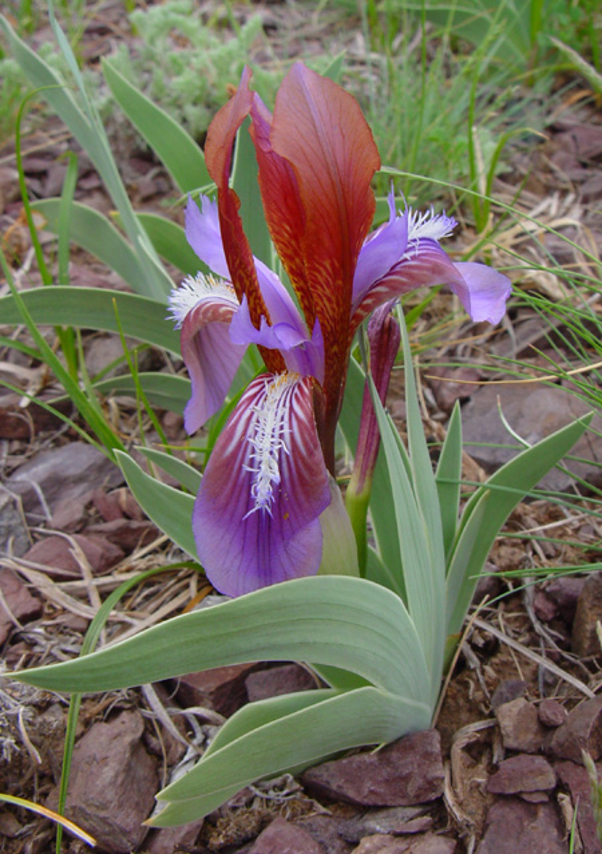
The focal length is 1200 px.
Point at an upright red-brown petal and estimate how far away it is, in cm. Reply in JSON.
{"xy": [327, 200], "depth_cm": 20.3}
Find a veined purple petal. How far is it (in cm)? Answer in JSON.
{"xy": [262, 491], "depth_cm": 20.5}
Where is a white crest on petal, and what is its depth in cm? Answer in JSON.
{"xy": [269, 438], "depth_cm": 20.8}
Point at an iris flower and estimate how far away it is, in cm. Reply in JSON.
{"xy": [303, 332], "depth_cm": 22.2}
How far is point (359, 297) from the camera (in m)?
0.219
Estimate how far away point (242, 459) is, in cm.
21.1
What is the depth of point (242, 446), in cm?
21.1
